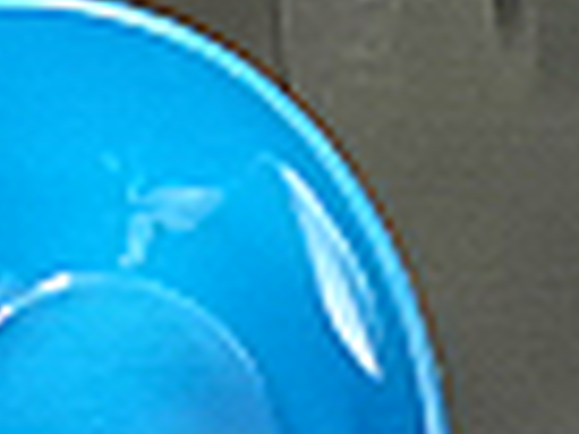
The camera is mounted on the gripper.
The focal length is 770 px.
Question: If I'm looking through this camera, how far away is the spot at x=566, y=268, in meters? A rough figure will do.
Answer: 0.39

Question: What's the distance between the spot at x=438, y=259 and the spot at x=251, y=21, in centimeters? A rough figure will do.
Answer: 21

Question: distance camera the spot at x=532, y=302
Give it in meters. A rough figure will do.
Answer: 0.39

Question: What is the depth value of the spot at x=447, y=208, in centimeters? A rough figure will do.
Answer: 41

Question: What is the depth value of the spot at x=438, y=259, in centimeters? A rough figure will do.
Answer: 41

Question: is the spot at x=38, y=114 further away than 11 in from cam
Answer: nope

